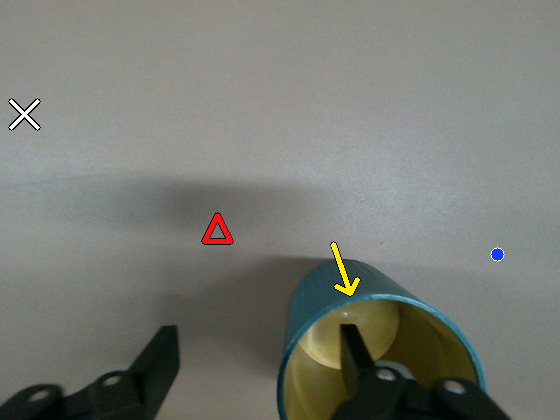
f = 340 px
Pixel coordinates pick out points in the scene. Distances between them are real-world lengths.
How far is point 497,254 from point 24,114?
0.331 meters.
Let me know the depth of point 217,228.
0.227 meters.
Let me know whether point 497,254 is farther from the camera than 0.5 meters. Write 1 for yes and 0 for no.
0
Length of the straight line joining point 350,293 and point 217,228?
0.115 meters.
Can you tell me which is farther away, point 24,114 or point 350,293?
Point 24,114.
